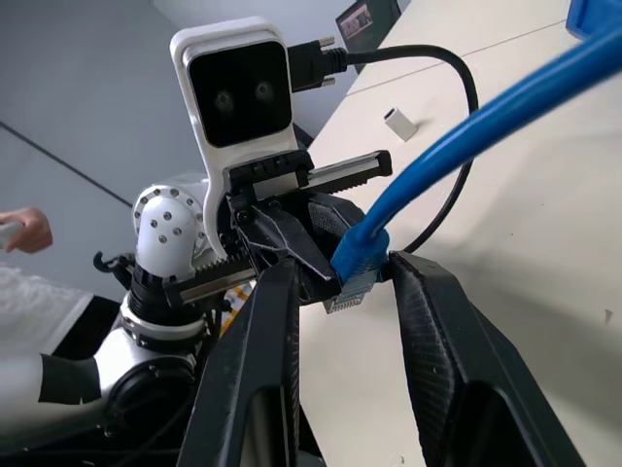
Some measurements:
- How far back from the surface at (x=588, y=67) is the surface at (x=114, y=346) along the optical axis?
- 254 millimeters
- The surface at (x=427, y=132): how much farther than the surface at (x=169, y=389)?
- 93 millimeters
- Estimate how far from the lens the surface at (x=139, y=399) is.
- 285 millimeters
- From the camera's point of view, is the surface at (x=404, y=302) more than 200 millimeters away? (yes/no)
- No
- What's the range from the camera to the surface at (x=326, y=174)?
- 168 millimeters
